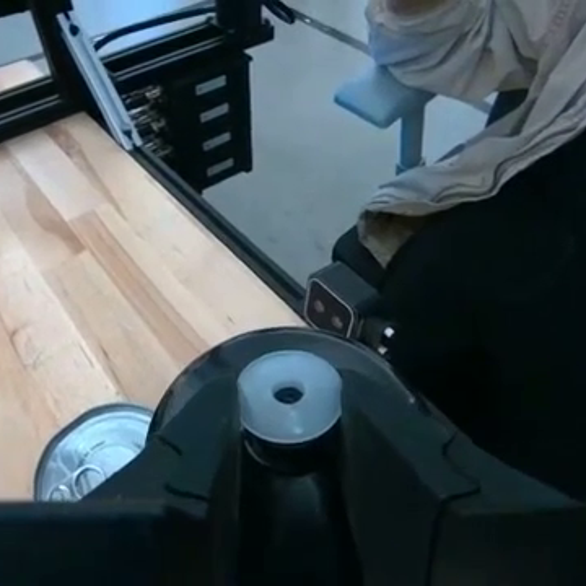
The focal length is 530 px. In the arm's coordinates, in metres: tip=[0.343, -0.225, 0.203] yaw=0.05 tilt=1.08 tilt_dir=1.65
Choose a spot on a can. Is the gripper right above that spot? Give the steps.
Can: pixel (98, 445)
Going straight down, the gripper lands at: (290, 389)
Offset right in the picture ≈ -0.103 m
Offset up in the picture ≈ 0.081 m, ignoring height (the point only appears below the landing spot because of the viewpoint)
Picture right, in the arm's axes = (cos(yaw), sin(yaw)) = (cos(0.05), sin(0.05)) = (0.999, 0.050)
Picture up, in the arm's axes = (-sin(yaw), cos(yaw)) = (-0.050, 0.999)
Move = offset right × picture right + offset up × picture up = -0.103 × (0.999, 0.050) + 0.081 × (-0.050, 0.999) = (-0.107, 0.076) m
Target = tip + move = (0.343, -0.225) + (-0.107, 0.076) = (0.236, -0.149) m
Length of the move = √((-0.107)² + 0.076²) = 0.131 m
Lined up (within 0.02 m)? 0.131 ≥ 0.02, so no
